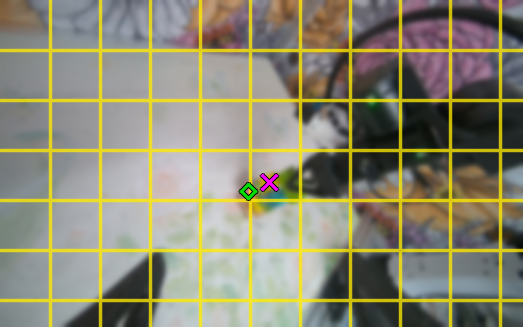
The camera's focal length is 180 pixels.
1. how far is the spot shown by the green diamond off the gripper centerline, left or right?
1.0 cm to the left
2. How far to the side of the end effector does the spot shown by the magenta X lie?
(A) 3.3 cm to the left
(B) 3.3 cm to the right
B
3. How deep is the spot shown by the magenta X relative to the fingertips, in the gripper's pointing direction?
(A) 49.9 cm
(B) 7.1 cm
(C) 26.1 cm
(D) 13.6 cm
C
